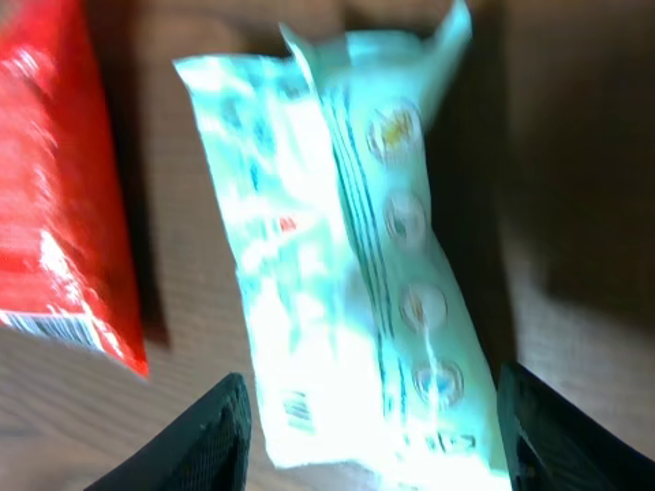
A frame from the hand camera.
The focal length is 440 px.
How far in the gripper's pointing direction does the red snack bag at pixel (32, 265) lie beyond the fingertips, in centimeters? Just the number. 6.6
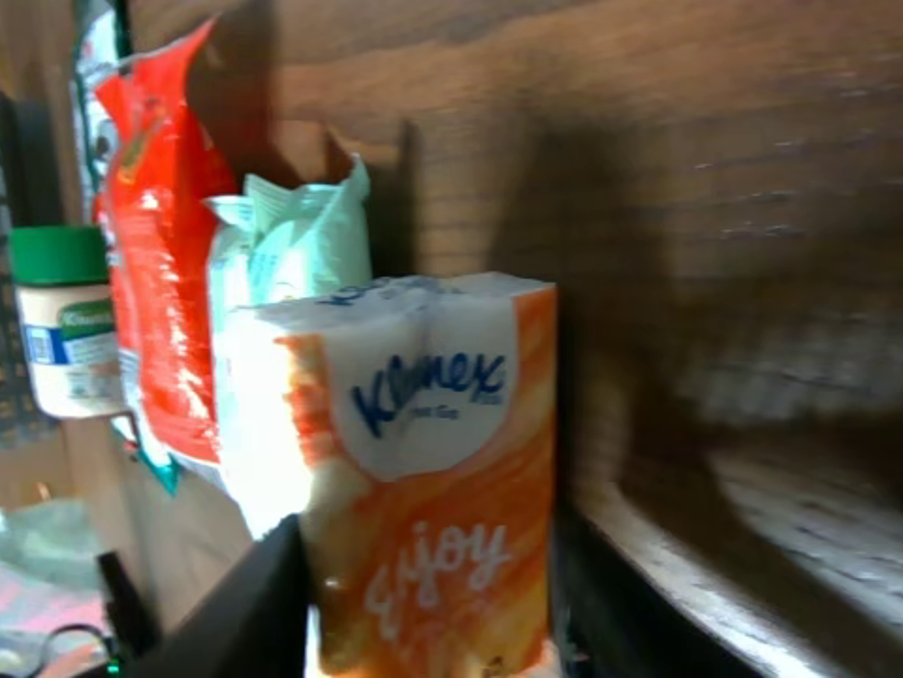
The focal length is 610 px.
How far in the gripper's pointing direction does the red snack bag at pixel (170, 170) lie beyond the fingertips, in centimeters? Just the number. 10.7
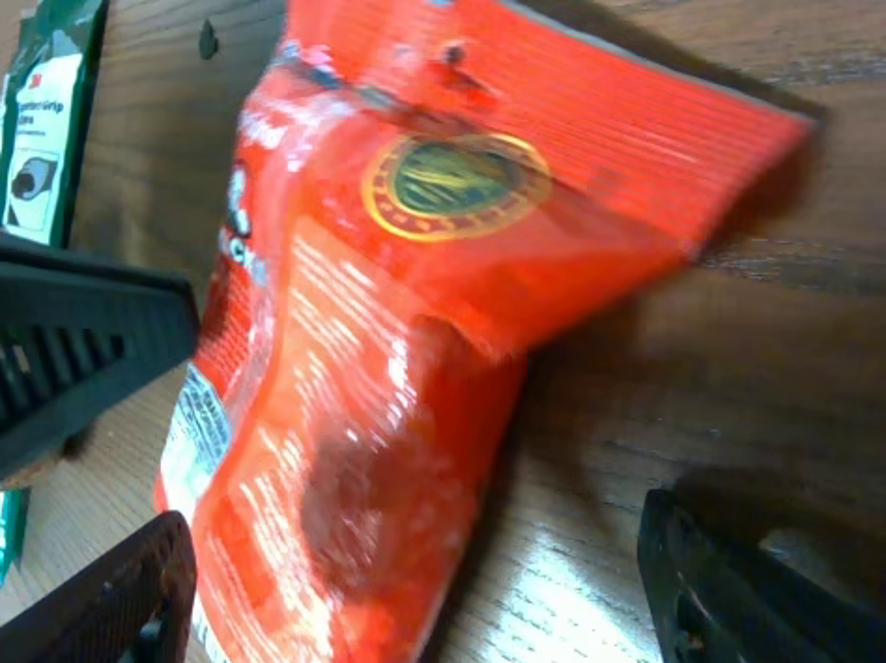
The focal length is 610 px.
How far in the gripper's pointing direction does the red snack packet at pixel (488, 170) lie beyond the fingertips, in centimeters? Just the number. 2.5
